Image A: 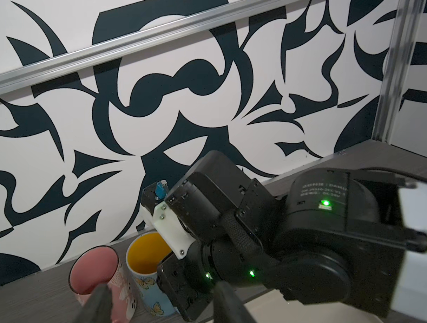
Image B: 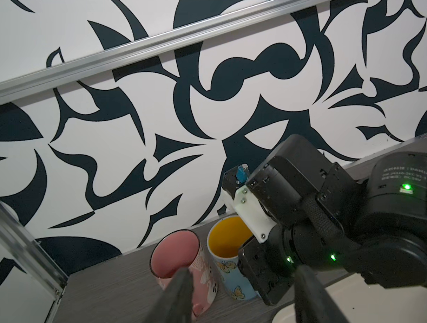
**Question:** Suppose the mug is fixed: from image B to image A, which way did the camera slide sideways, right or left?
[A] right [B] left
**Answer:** A

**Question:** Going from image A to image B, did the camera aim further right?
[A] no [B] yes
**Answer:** A

